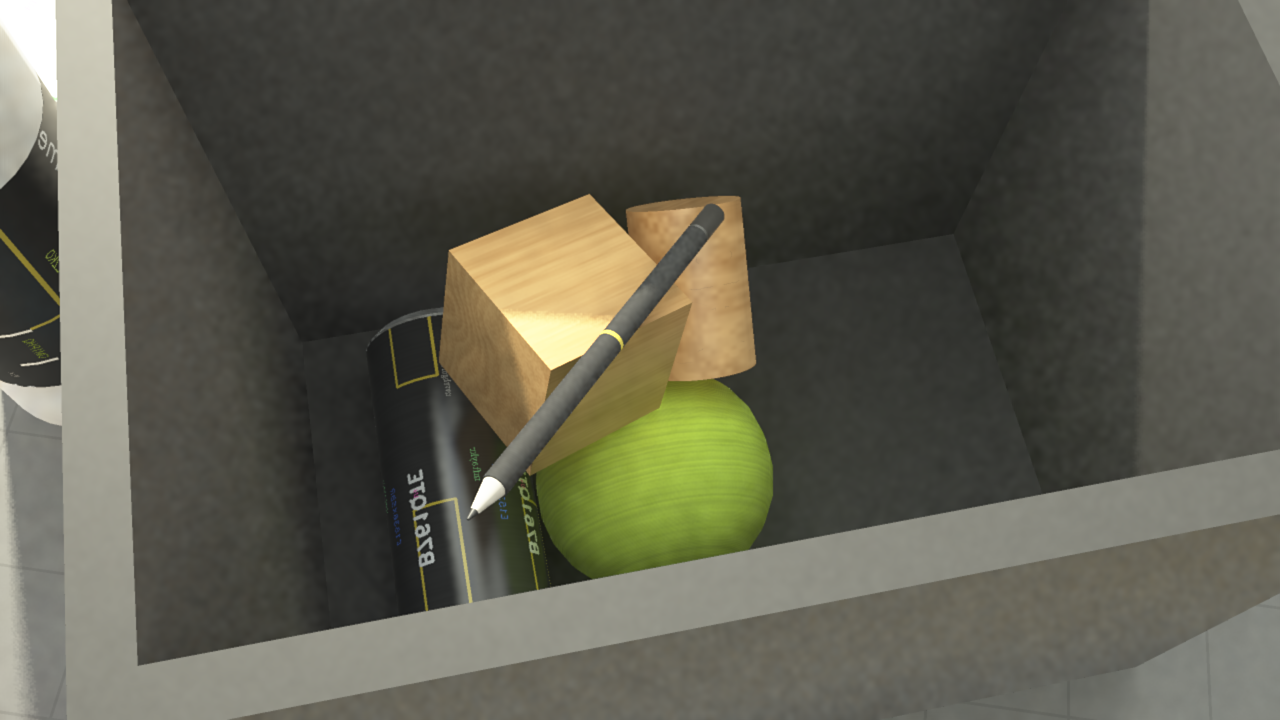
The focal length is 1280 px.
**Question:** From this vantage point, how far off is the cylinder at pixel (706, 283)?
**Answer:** Roughly 40.4 centimetres from the viewpoint.

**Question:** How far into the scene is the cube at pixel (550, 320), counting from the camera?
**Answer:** It's roughly 36.3 centimetres from the lens.

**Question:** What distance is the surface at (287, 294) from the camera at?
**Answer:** Somewhere near 47.5 centimetres.

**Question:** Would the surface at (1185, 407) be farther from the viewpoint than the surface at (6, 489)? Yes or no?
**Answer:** No

